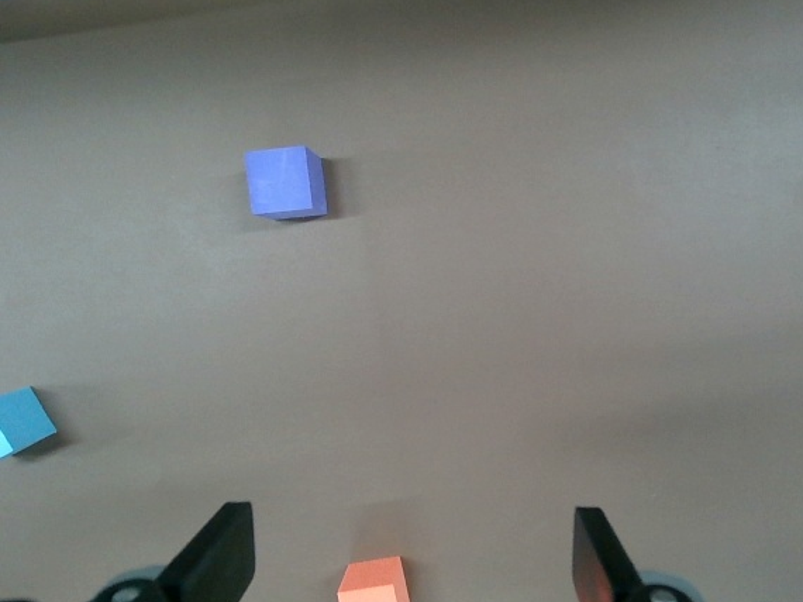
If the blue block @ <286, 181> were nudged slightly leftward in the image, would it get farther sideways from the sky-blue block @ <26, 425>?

no

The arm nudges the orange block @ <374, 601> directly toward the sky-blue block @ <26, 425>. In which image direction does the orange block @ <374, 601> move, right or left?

left

